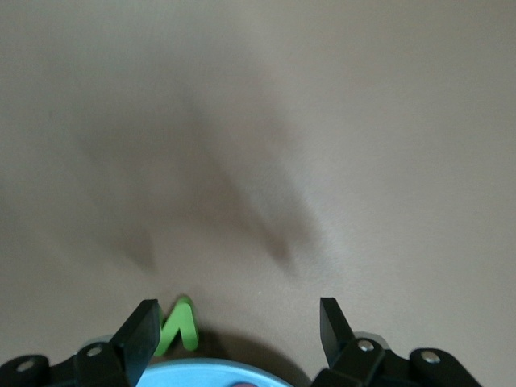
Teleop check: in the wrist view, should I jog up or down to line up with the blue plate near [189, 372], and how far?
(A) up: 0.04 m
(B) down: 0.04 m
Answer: (B) down: 0.04 m
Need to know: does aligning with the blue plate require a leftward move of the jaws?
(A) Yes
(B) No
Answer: (A) Yes
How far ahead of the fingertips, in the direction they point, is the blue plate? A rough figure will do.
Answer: 0.01 m
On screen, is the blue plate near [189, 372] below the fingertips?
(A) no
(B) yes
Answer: (B) yes
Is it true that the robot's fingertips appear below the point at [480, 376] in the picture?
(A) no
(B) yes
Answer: (A) no
